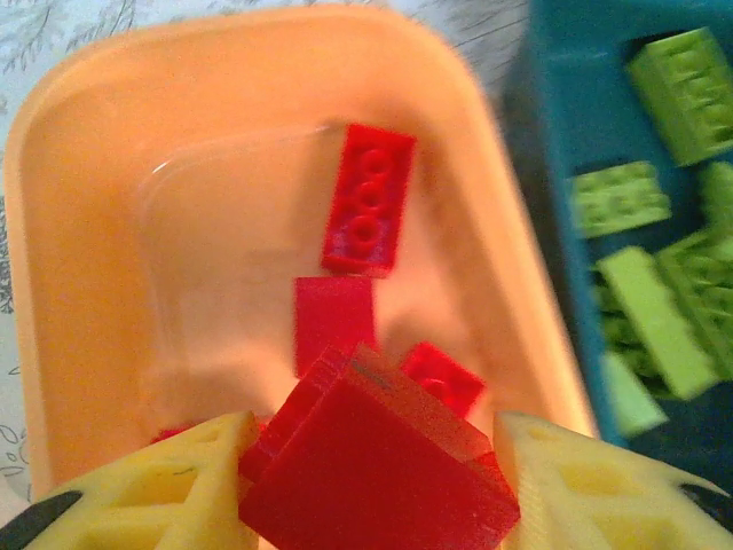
(1) Looking from the camera, how much further away is point x=388, y=350 than point x=190, y=36 in millimetres? Roughly is fine.
Solution: 42
(2) what is distance of point x=349, y=62 to the camera
Give it in millimetres. Roughly is fine.
Solution: 186
(3) How far is point x=690, y=203 from point x=388, y=350 in millimetres? Roughly is fine.
Solution: 180
